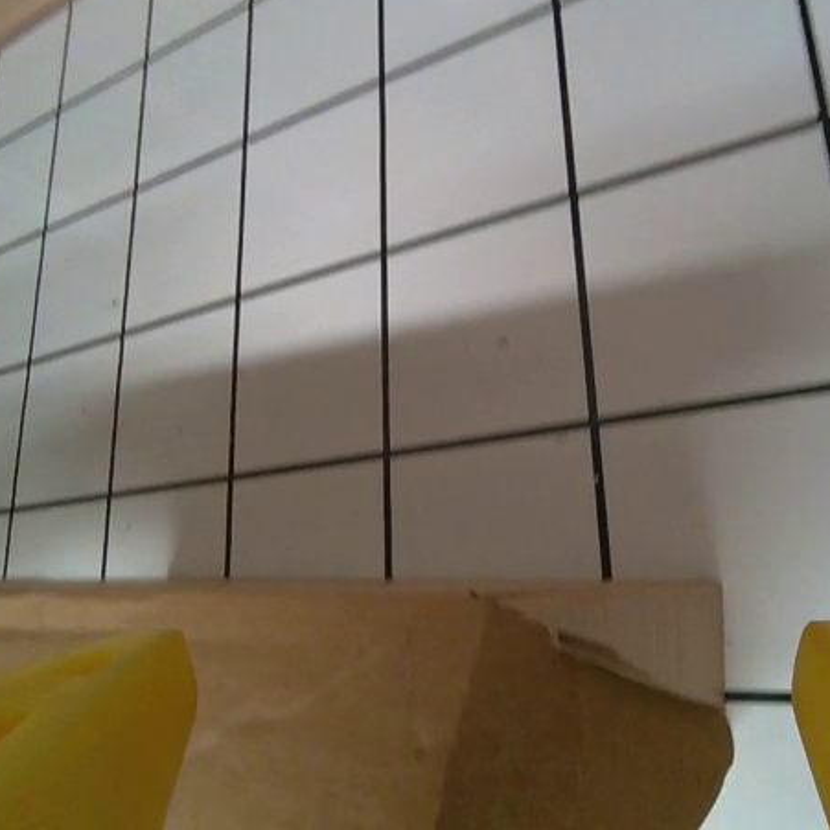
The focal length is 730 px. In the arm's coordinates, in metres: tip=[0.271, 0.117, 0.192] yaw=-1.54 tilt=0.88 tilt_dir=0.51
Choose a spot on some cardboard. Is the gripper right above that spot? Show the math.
Cardboard: pixel (372, 709)
Where the gripper would land: (559, 655)
Offset right in the picture ≈ -0.029 m
Offset up in the picture ≈ -0.008 m
Picture right, in the arm's axes = (cos(yaw), sin(yaw)) = (cos(-1.54), sin(-1.54)) = (0.031, -1.000)
Picture up, in the arm's axes = (-sin(yaw), cos(yaw)) = (1.000, 0.031)
Move = offset right * picture right + offset up * picture up = -0.029 * (0.031, -1.000) + (-0.008) * (1.000, 0.031) = (-0.009, 0.029) m
Goal = tip + move = (0.271, 0.117) + (-0.009, 0.029) = (0.262, 0.146) m
Distance to move = sqrt((-0.009)^2 + 0.029^2) = 0.030 m
Lined up (within 0.02 m)? 0.030 >= 0.02, so no
